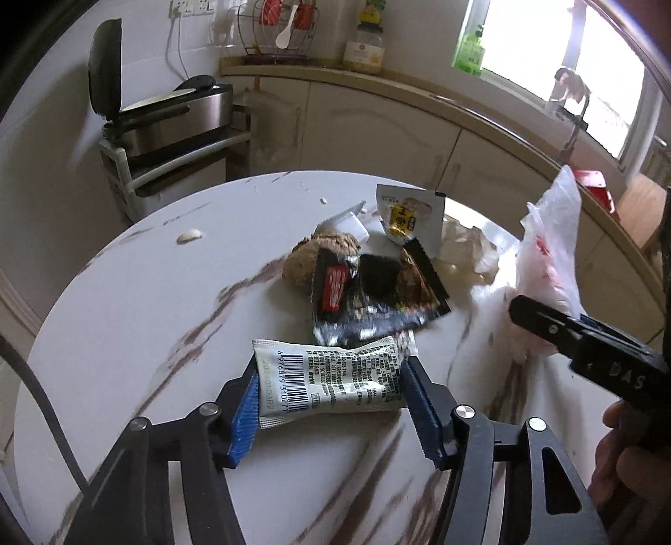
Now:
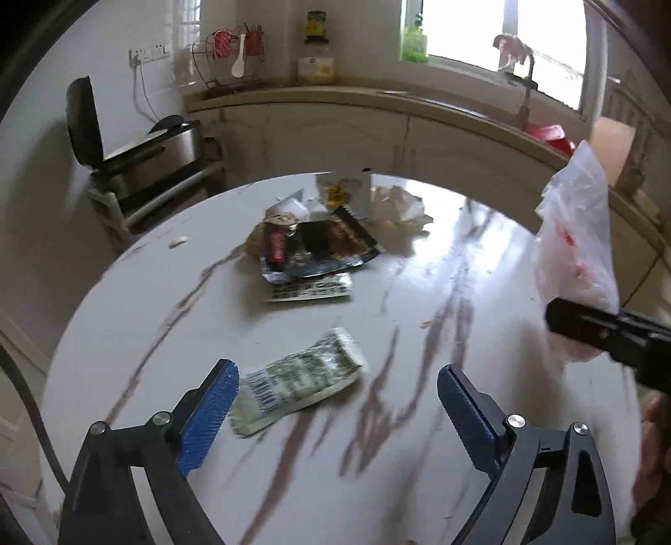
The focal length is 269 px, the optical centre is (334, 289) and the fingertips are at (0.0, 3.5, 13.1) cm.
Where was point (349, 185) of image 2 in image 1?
[418, 208]
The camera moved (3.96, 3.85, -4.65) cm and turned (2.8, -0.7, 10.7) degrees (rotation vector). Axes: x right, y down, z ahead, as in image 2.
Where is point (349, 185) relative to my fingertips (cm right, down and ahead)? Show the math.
In image 1: (418, 208)
Lens distortion: small
Without the rotation = (418, 208) rotated by (-2.8, 0.7, -10.7) degrees = (405, 208)
Shift in x = 405 - 349 = 56 px
Pixels from centre = 405 - 334 = 71 px
Depth = (focal length * move right - pixels from centre * move ahead) / shift = (269 * 3.96 - 71 * (-4.65)) / 56 = (1065.24 - (-330.15)) / 56 = 1395.39 / 56 = 24.9 cm
Right of the camera ~ 1.5 cm
Down from the camera ~ -10.1 cm
From the fingertips = (right, down, depth) - fingertips = (1.5, -10.1, 24.9) - (0.0, 3.5, 13.1) = (1.5, -13.6, 11.8) cm
Between the fingers? no
